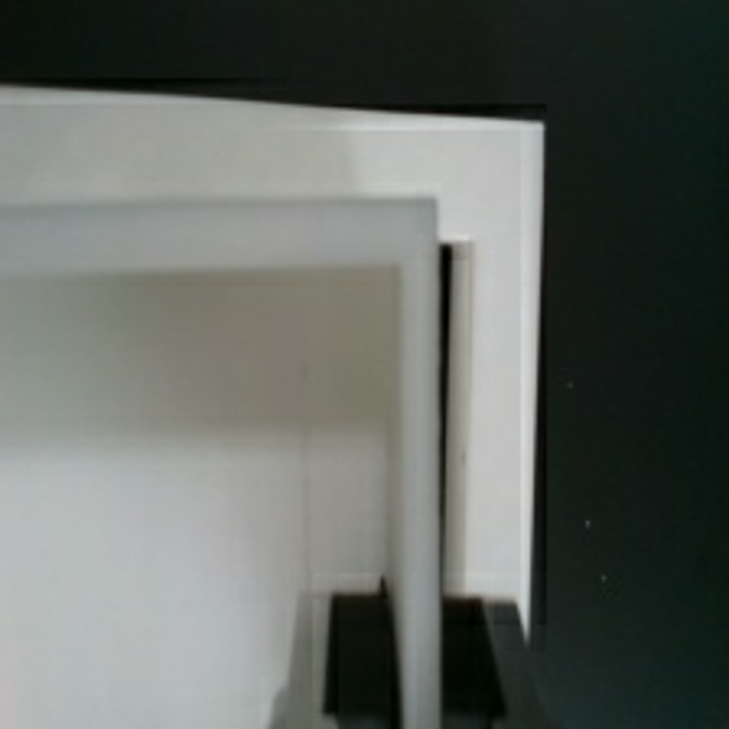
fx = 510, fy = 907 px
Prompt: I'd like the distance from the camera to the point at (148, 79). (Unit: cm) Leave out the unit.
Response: 17.0

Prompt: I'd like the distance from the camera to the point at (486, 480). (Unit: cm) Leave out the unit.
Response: 15.7

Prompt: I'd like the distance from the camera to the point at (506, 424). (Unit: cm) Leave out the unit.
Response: 15.7

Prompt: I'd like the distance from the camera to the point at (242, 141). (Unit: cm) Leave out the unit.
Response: 14.6

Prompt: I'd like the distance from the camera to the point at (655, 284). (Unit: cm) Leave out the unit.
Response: 18.7

